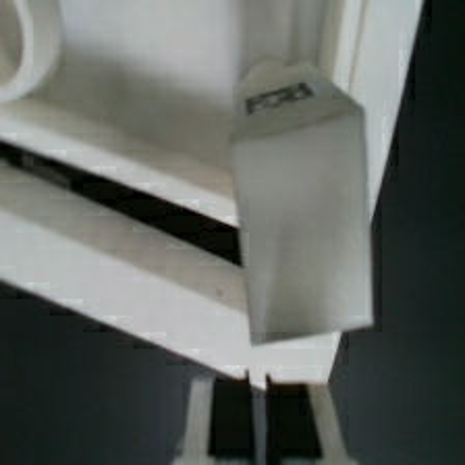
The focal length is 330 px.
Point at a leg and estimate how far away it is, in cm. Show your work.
Pixel: (304, 219)
Edges: (237, 204), (366, 199)
Span in the image = √((366 − 237)² + (204 − 199)²) = 129 px
True span ≈ 3.2 cm
Depth = focal length × true span / span in the image = 330 × 3.2 / 129 = 8.2 cm
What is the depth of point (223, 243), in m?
0.176
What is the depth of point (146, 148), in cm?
16.0
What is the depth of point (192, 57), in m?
0.154
